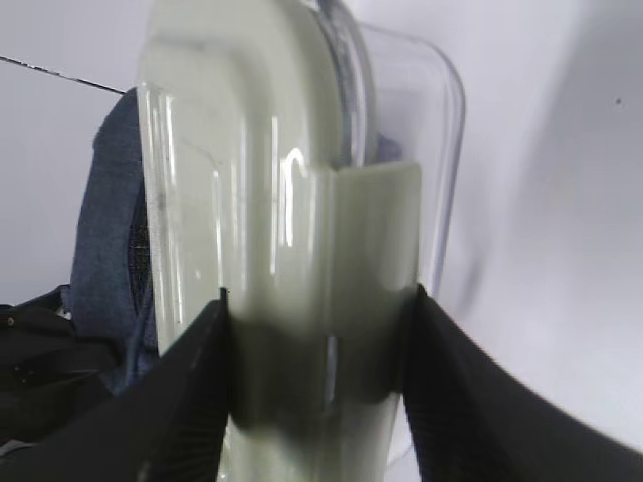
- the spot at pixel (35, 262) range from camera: 729 mm
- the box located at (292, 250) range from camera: 91 mm
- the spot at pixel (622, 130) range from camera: 262 mm
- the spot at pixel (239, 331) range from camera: 102 mm
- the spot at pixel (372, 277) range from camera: 94 mm
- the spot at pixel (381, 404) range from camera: 107 mm
